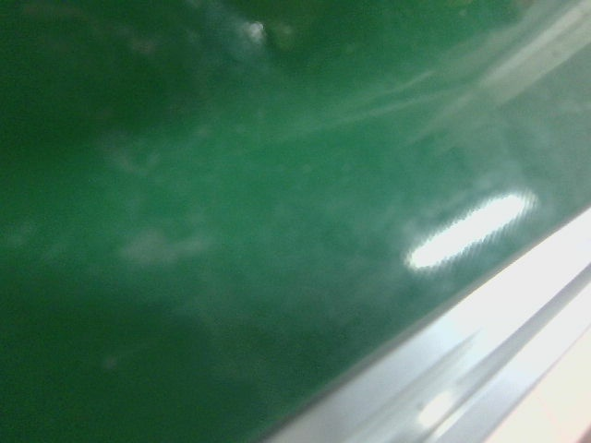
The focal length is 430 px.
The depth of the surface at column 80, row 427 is 10.1 centimetres.
